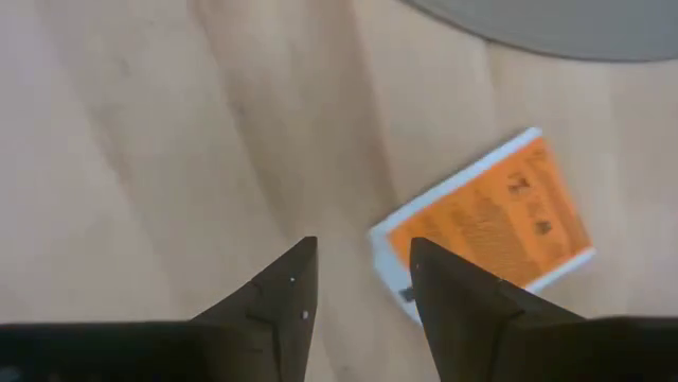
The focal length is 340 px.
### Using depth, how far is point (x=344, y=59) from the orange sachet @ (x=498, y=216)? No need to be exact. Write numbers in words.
nine centimetres

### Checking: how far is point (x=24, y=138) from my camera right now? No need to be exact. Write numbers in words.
eleven centimetres

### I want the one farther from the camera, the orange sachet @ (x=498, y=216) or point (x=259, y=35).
the orange sachet @ (x=498, y=216)

